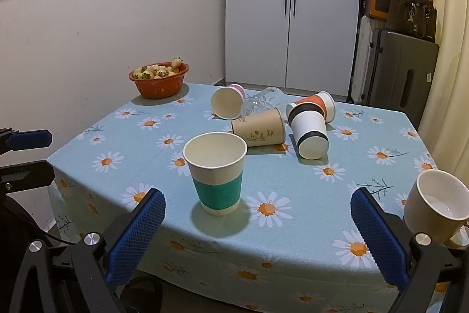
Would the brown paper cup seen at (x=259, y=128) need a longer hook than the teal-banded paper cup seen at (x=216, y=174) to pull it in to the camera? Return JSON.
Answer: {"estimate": "yes"}
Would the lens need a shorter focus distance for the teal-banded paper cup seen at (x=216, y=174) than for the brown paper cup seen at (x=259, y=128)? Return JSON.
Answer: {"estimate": "yes"}
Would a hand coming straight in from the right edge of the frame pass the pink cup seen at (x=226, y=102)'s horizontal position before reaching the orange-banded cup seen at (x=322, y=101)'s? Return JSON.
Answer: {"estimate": "no"}
